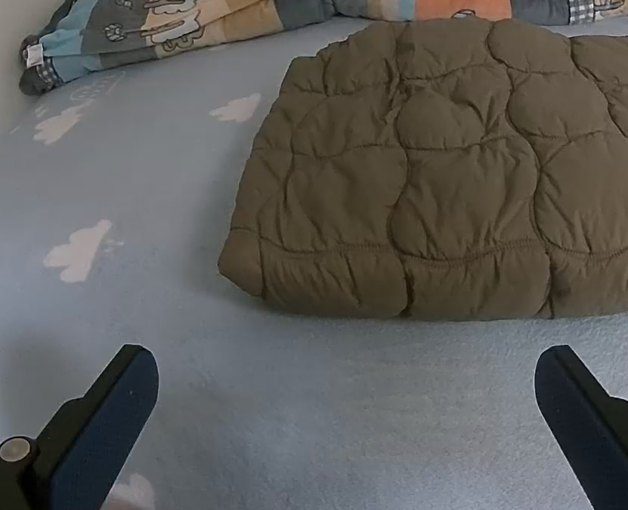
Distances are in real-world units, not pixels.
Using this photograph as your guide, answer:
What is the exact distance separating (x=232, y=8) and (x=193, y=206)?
1.652 ft

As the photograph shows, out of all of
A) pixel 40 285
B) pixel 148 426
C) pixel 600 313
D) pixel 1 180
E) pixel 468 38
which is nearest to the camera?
pixel 600 313

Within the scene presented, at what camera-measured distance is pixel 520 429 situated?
27.7cm

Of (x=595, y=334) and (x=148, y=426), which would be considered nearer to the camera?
(x=595, y=334)

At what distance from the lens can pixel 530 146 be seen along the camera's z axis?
308 millimetres

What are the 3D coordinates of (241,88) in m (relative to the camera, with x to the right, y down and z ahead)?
(-0.117, -0.260, 0.694)

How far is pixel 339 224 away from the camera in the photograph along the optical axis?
315 millimetres

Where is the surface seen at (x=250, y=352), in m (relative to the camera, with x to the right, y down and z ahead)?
(-0.051, 0.078, 0.366)

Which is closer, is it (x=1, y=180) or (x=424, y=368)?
(x=424, y=368)

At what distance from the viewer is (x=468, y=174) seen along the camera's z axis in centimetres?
30.5

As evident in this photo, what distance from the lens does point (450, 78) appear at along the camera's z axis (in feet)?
1.227

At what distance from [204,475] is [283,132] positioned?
290 mm

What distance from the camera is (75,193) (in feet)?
1.903

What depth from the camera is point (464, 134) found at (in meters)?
0.333

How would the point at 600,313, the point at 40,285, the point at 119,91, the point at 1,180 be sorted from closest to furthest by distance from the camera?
the point at 600,313 → the point at 40,285 → the point at 1,180 → the point at 119,91

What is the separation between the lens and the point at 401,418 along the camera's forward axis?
0.304 metres

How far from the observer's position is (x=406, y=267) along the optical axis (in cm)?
29.3

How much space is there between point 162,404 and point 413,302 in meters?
0.214

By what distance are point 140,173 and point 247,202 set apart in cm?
30.1

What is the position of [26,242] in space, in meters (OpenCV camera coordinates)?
(-0.379, -0.009, 0.529)

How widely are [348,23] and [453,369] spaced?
2.377 feet

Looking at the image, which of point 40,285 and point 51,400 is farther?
point 40,285

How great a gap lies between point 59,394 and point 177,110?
0.470 metres
